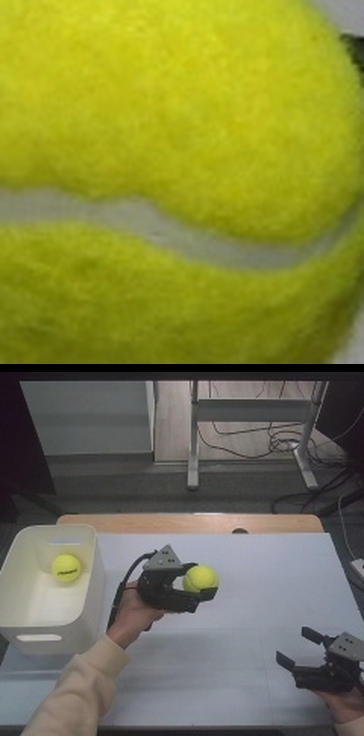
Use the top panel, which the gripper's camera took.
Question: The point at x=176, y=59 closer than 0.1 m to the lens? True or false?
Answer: true

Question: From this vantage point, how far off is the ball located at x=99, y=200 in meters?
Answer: approximately 0.063 m

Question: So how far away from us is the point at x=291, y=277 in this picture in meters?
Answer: approximately 0.069 m

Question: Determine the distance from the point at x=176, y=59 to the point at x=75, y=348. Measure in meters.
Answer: approximately 0.027 m

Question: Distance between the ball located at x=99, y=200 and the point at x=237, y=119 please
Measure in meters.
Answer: approximately 0.014 m

